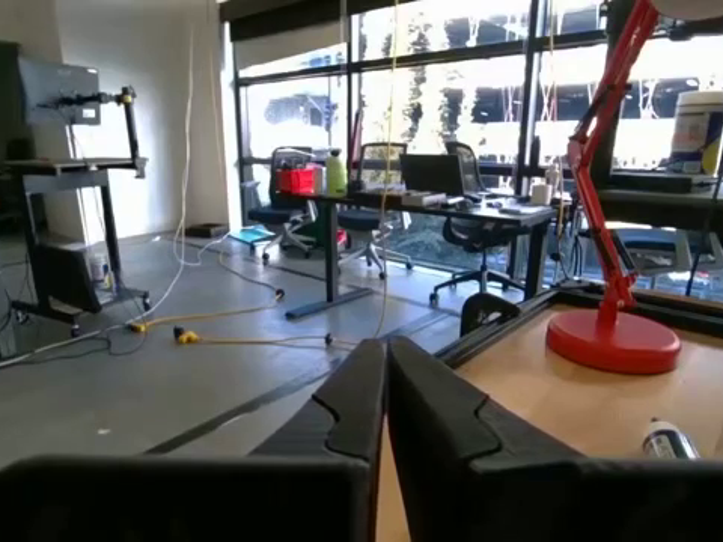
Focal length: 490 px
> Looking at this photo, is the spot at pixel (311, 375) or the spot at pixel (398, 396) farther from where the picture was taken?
spot at pixel (311, 375)
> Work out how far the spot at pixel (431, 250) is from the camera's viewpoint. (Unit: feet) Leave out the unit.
13.9
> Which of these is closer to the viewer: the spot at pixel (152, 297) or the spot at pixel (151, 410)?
spot at pixel (151, 410)
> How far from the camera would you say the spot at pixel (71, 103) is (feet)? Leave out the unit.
5.3
